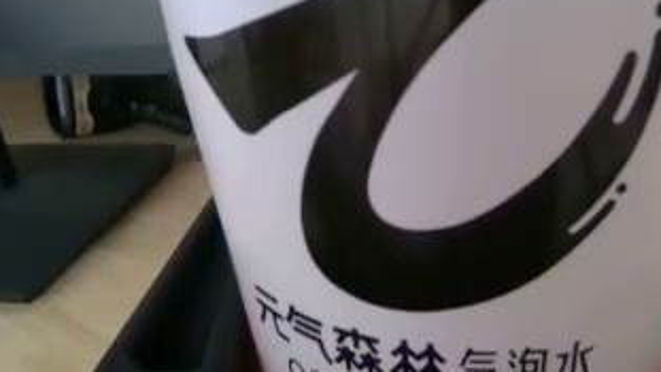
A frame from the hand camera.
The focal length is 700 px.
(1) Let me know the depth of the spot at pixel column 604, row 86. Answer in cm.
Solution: Close to 5.4 cm.
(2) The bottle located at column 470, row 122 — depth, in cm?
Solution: 5.6 cm, roughly.
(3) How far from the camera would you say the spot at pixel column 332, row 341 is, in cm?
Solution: Around 7.2 cm.
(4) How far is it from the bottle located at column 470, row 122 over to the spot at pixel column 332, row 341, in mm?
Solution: It's about 29 mm.
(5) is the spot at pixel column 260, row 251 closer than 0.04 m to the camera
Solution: nope
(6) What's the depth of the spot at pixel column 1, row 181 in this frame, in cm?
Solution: Its depth is about 47.6 cm.
